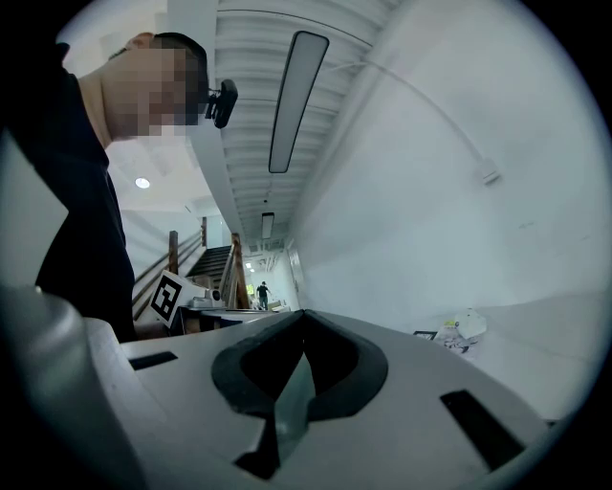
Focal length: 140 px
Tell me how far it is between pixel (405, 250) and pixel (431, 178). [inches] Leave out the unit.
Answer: 17.6
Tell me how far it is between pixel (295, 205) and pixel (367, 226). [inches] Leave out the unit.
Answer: 78.2
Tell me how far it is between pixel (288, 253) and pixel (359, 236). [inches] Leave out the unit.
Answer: 130.6
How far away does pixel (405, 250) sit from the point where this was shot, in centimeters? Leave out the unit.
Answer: 81.2
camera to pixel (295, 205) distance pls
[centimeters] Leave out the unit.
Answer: 285.0
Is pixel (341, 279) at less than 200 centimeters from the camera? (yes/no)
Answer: yes
